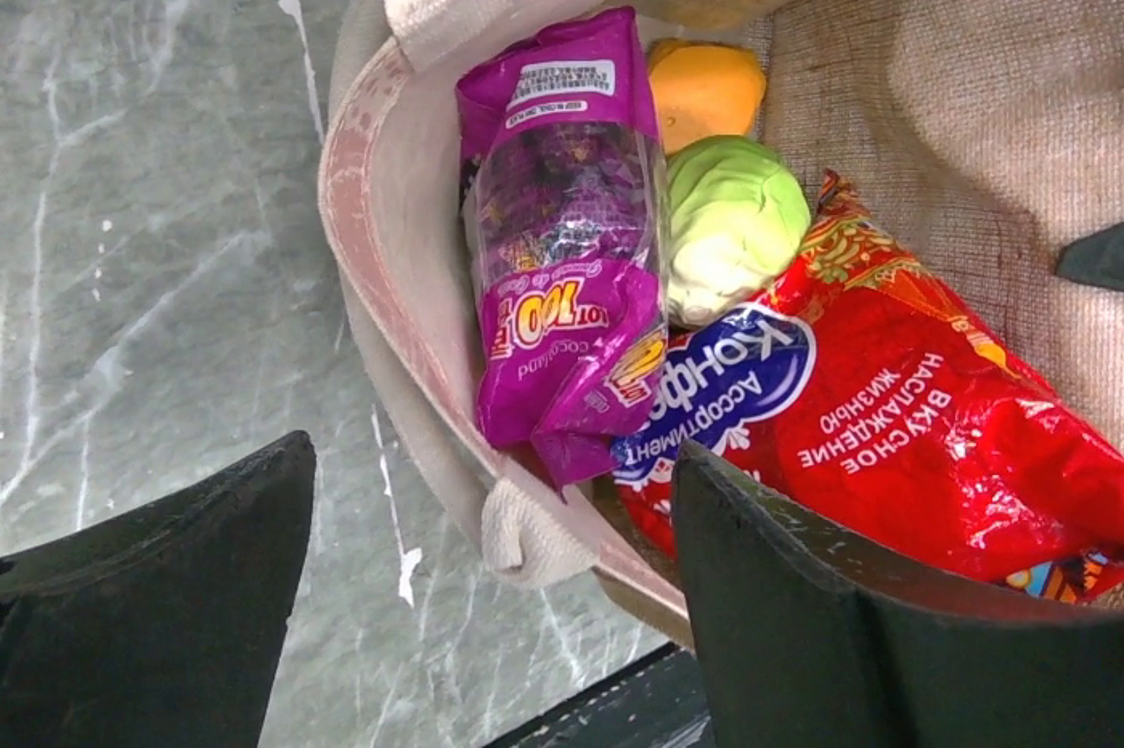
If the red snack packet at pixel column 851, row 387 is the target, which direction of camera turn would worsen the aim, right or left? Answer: left
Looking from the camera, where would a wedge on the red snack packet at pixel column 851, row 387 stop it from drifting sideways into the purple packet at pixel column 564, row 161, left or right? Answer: left
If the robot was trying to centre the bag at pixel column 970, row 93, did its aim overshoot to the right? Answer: no
